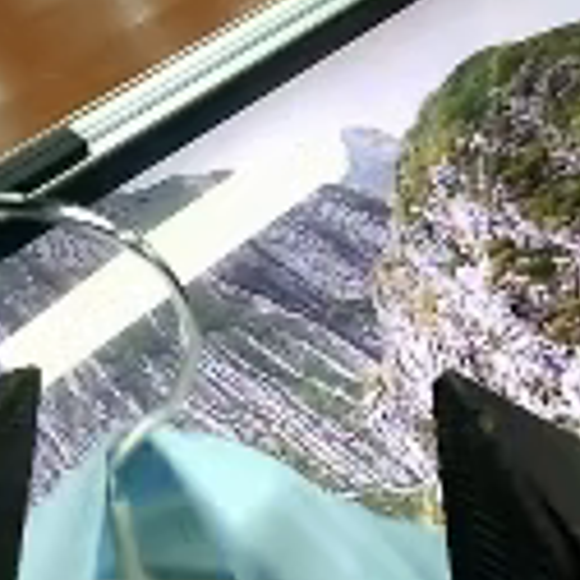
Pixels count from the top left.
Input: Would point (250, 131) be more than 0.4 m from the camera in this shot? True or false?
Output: True.
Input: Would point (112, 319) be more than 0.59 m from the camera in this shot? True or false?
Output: True.
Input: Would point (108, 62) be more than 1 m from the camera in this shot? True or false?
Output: True.
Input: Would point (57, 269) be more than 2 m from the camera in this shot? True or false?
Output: False.
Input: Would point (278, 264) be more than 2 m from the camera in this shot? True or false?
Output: False.
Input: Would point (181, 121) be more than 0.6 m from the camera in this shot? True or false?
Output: True.
